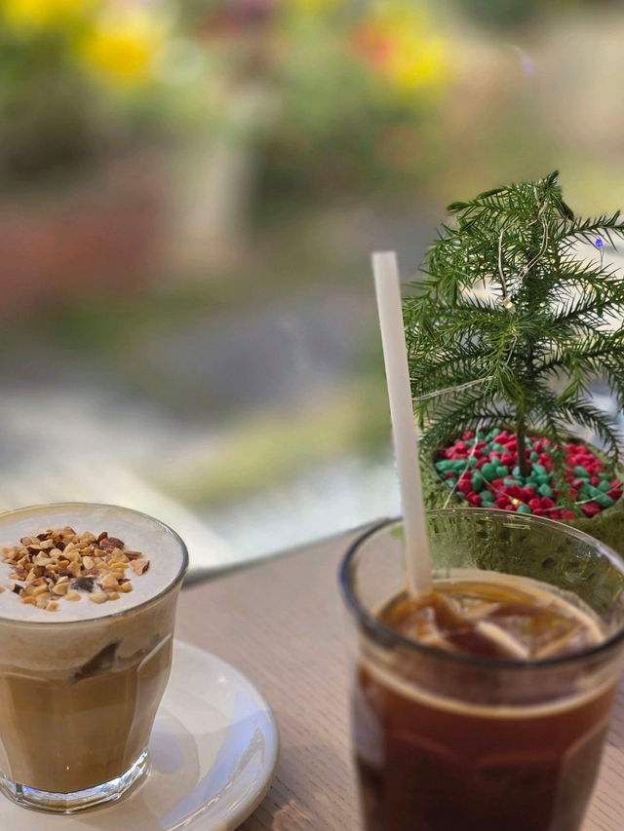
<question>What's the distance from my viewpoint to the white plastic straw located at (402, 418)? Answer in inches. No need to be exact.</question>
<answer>Approx. 18 in</answer>
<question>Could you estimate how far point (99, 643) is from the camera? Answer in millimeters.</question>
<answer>Approx. 542 mm</answer>
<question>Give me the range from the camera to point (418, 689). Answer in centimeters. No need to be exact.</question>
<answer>Approx. 44 cm</answer>
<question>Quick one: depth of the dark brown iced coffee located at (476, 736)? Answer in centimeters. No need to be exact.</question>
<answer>Approx. 44 cm</answer>
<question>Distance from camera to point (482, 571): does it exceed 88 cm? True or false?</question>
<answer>False</answer>
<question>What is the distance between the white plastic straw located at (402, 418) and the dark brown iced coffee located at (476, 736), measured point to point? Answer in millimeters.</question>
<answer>Approx. 101 mm</answer>
